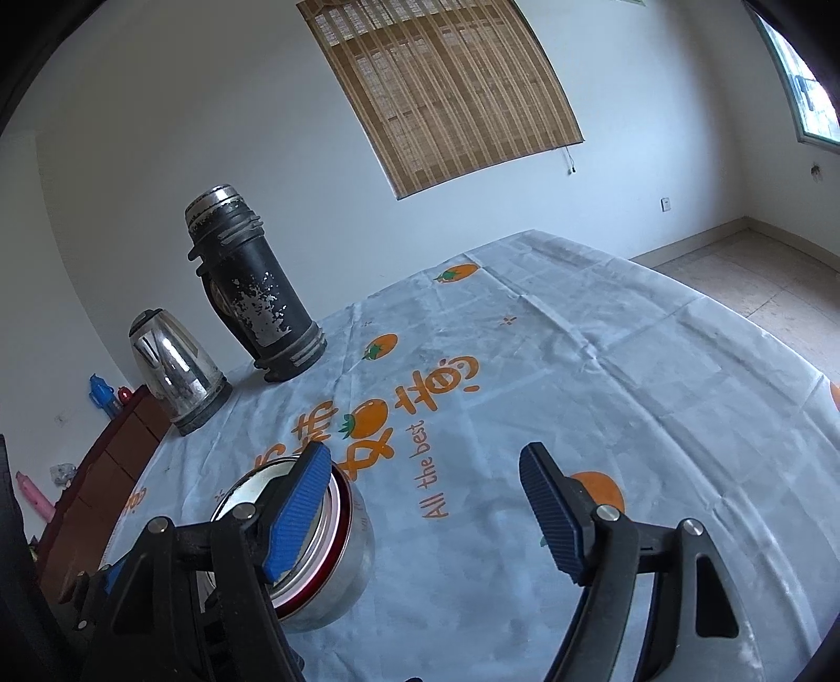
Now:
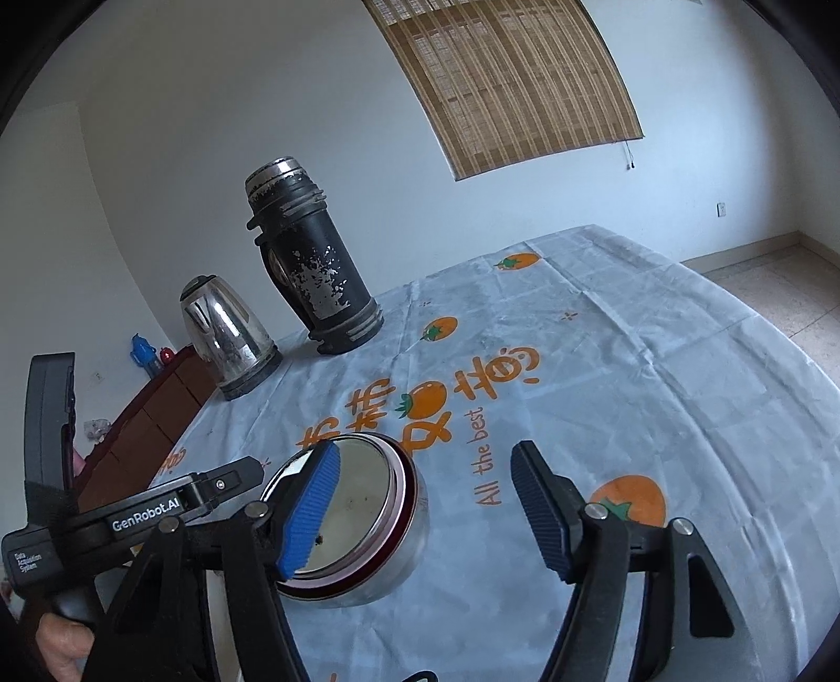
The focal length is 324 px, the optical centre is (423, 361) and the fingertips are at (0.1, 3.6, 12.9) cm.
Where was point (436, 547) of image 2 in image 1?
[388, 566]
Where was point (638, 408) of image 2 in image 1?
[584, 405]
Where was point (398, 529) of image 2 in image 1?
[334, 551]
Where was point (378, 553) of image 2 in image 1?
[317, 575]
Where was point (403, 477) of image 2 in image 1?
[338, 498]
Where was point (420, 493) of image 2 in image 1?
[357, 513]
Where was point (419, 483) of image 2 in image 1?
[356, 503]
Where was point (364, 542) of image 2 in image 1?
[301, 565]
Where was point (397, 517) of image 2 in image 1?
[332, 539]
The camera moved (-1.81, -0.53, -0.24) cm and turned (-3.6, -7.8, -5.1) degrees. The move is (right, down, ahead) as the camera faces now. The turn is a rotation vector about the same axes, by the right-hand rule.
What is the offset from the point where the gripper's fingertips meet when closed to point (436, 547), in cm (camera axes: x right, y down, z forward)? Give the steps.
In image 1: (388, 566)
Lens distortion: too large to triangulate
Estimated depth ≈ 19.3 cm
Right of the camera ≈ 0.9 cm
Down from the camera ≈ 12.7 cm
From the fingertips = (right, down, depth) - fingertips = (0.9, 12.7, 19.3) - (0.1, 3.6, 12.9) = (0.8, 9.1, 6.4) cm
Would the fingertips close on that exact spot? no
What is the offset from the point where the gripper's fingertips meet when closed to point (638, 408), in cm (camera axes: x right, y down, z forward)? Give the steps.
In image 1: (584, 405)
Lens distortion: too large to triangulate
Estimated depth ≈ 21.2 cm
Right of the camera ≈ 17.0 cm
Down from the camera ≈ 3.8 cm
From the fingertips = (right, down, depth) - fingertips = (17.0, 3.8, 21.2) - (0.1, 3.6, 12.9) = (16.9, 0.2, 8.3) cm
Would the fingertips close on that exact spot? no
